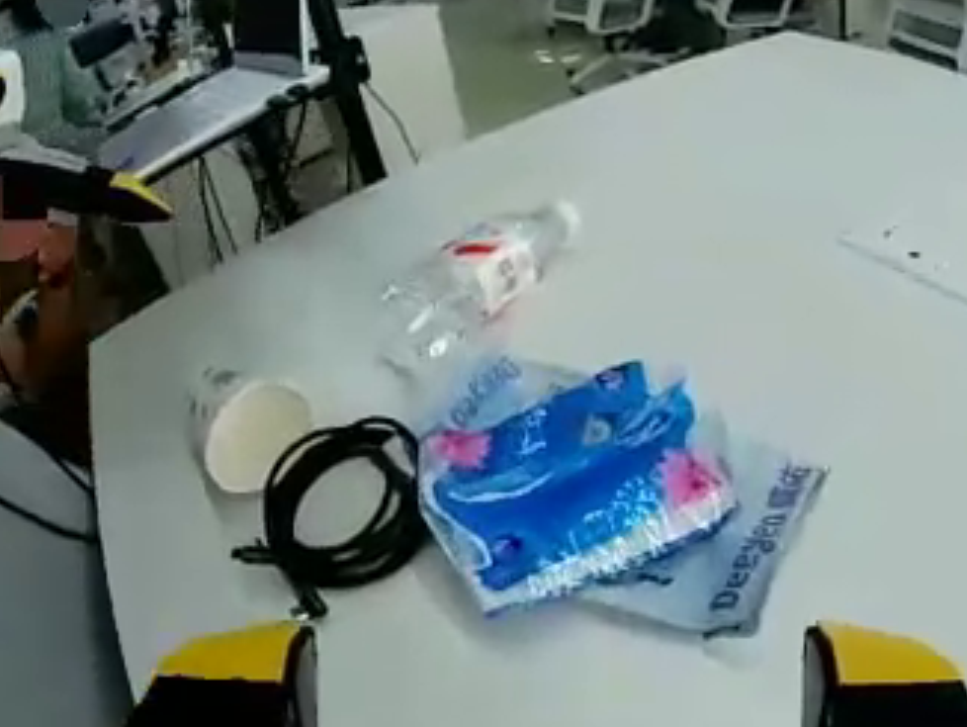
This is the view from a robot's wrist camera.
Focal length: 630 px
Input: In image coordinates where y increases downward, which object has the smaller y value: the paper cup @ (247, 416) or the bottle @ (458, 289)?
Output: the bottle
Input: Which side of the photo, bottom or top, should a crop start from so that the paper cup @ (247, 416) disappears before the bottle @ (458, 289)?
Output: bottom
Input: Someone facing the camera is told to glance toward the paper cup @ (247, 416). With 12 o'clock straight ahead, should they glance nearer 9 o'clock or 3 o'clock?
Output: 3 o'clock
